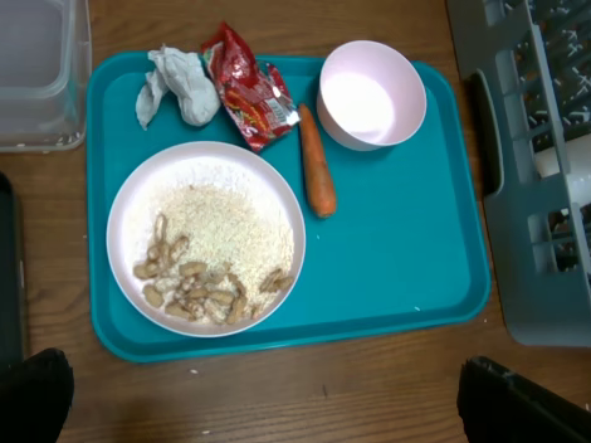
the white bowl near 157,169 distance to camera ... 39.1 cm
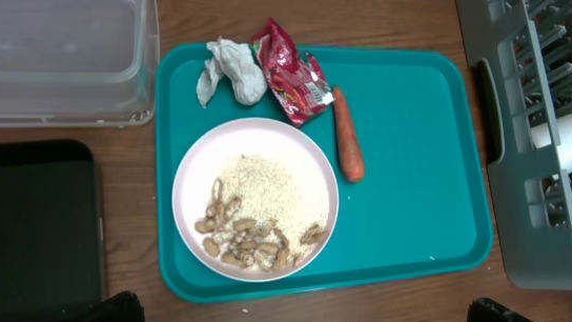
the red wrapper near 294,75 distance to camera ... 42.6 cm
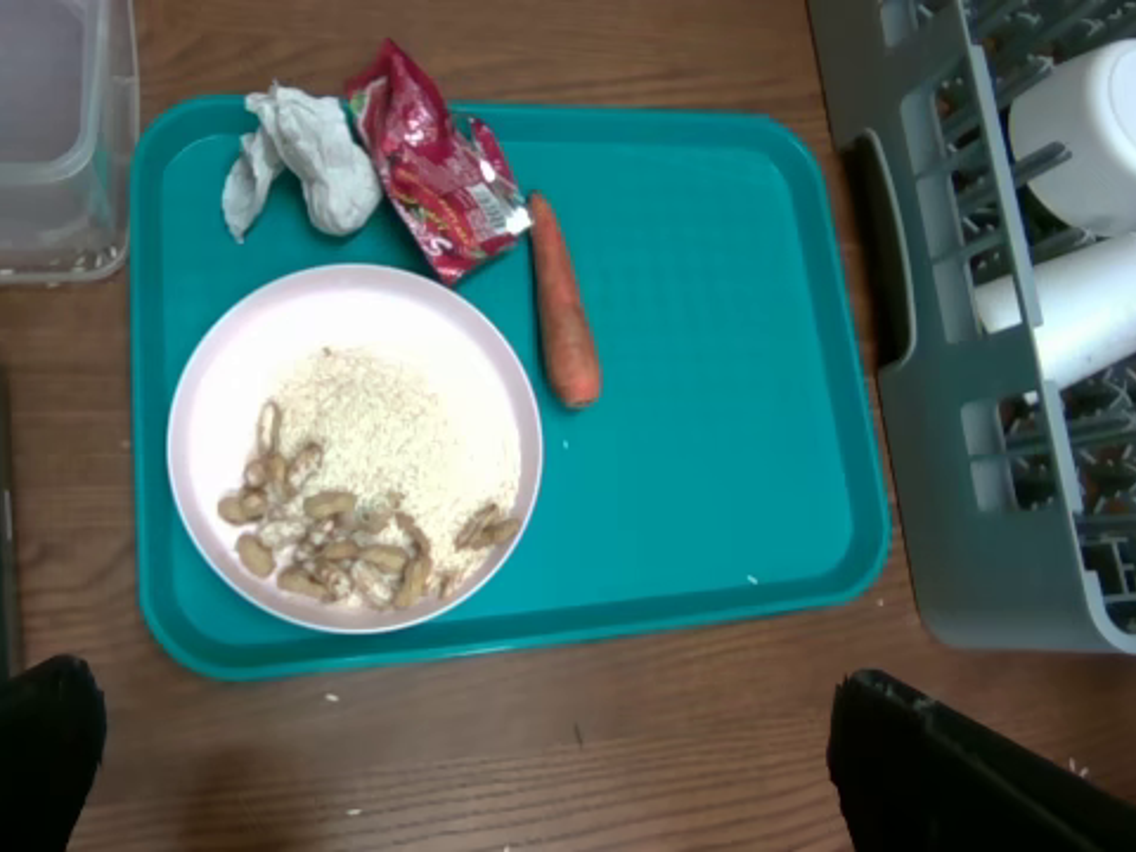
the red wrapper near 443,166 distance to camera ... 42.8 cm
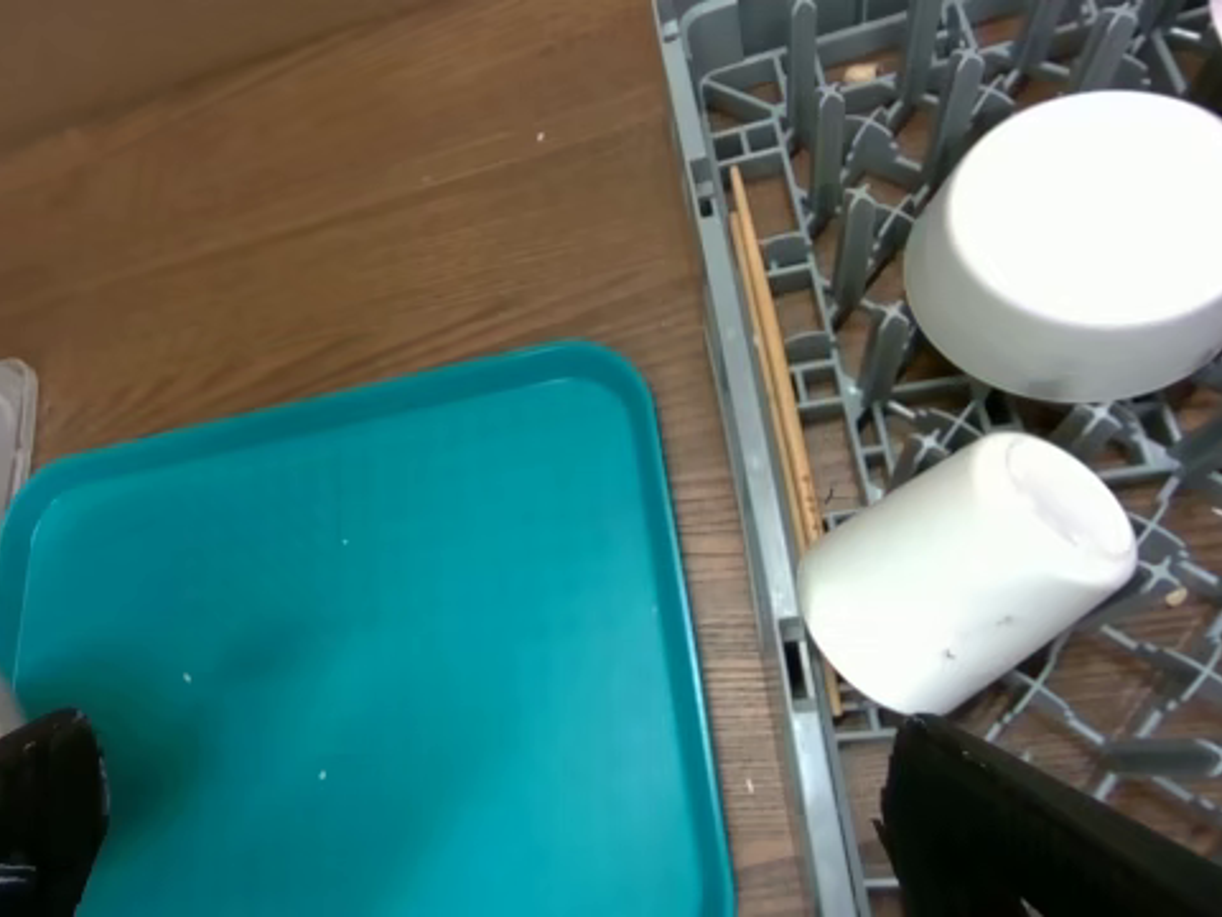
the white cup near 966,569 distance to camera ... 25.0 cm
